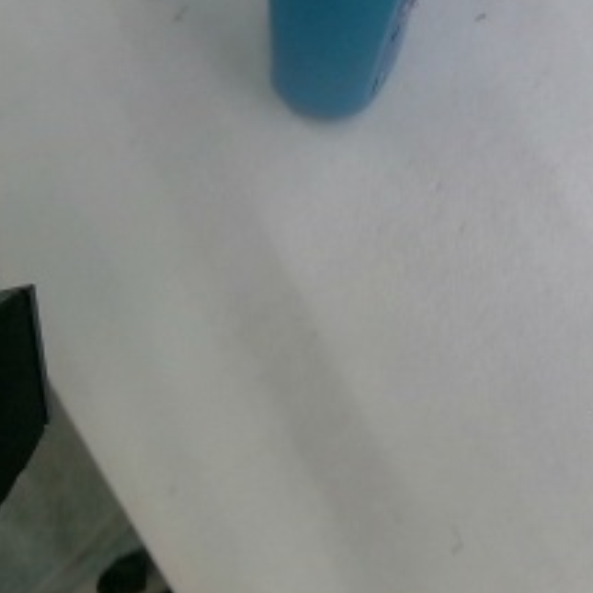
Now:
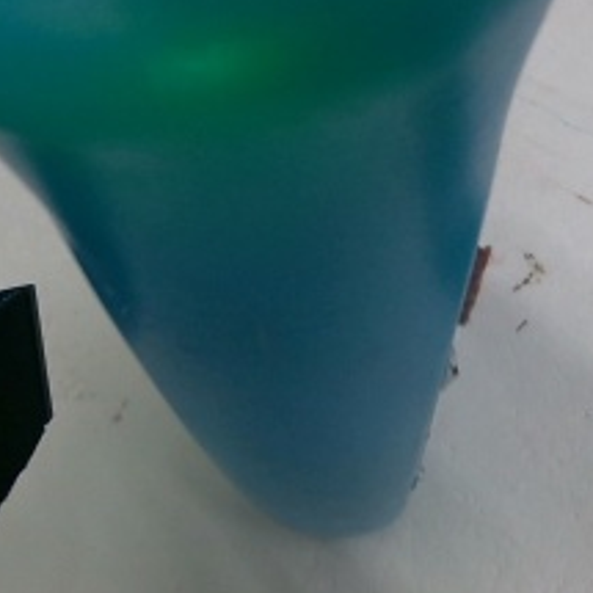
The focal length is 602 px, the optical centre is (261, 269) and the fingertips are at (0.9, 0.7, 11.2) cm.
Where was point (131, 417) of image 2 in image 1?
[187, 19]
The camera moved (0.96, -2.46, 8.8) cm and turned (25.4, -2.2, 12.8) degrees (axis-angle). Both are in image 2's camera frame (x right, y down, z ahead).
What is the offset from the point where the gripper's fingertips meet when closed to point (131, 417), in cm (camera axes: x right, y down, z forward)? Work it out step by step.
In image 1: (187, 19)
Lens distortion: small
With the camera's turn undone = (187, 19) rotated by (-25.4, 2.2, -12.8) degrees = (194, 315)
Shift in y = 315 - 417 = -102 px
Pixels from centre = 315 - 269 = 46 px
Depth = (focal length * move down - pixels from centre * move ahead) / shift = (602 * (-2.46) - 46 * 8.8) / (-102) = (-1480.92 - 404.8) / (-102) = -1885.72 / (-102) = 18.5 cm
Right of the camera = (x - centre x) * depth / focal length = (131 - 261) * 18.5 / 602 = -4.0 cm
Down from the camera = (y - centre y) * depth / focal length = (417 - 269) * 18.5 / 602 = 4.5 cm
Offset = (right, down, depth) - fingertips = (-4.0, 4.5, 18.5) - (0.9, 0.7, 11.2) = (-4.9, 3.8, 7.3) cm
Between the fingers? no
